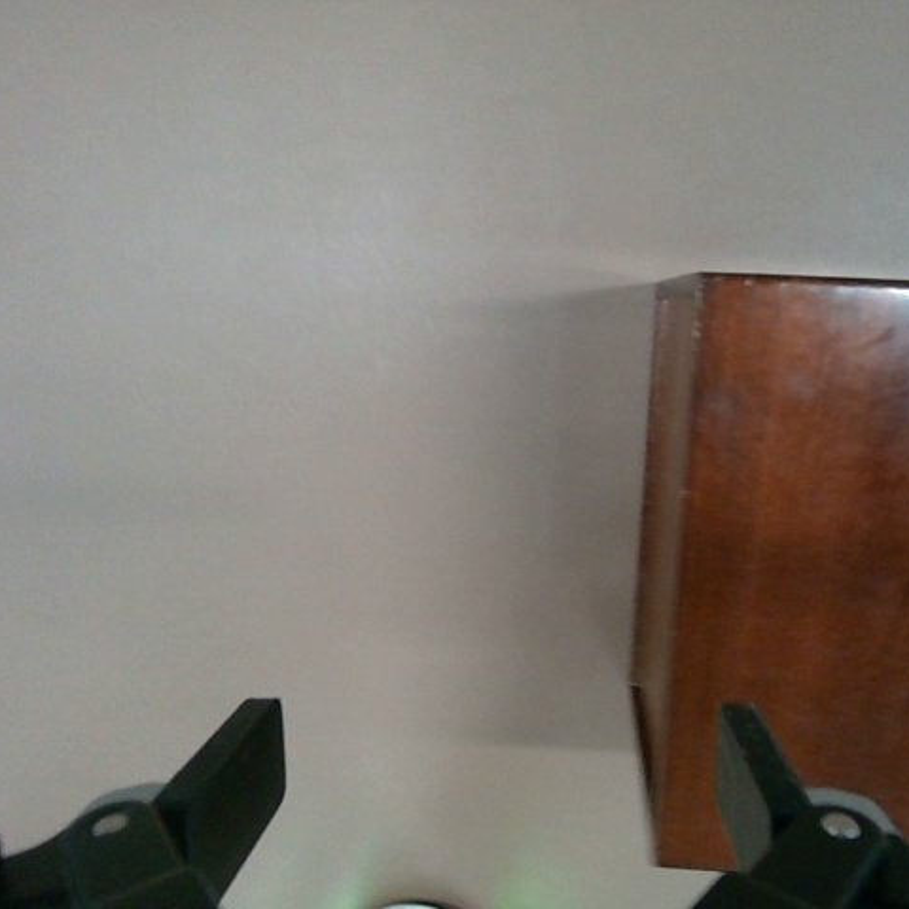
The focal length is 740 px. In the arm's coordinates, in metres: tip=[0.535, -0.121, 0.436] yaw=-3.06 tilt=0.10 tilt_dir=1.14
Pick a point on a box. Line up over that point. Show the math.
Box: pixel (898, 569)
Going straight down, the gripper lands at: (560, 442)
Offset right in the image ≈ 0.187 m
Offset up in the image ≈ -0.039 m
Image right, in the arm's axes = (cos(yaw), sin(yaw)) = (cos(-3.06), sin(-3.06)) = (-0.997, -0.082)
Image up, in the arm's axes = (-sin(yaw), cos(yaw)) = (0.082, -0.997)
Move = offset right × image right + offset up × image up = 0.187 × (-0.997, -0.082) + (-0.039) × (0.082, -0.997) = (-0.190, 0.024) m
Target = tip + move = (0.535, -0.121) + (-0.190, 0.024) = (0.345, -0.097) m
Distance to move = √((-0.190)² + 0.024²) = 0.192 m
Lined up before the move (within 0.02 m)? 0.192 ≥ 0.02, so no
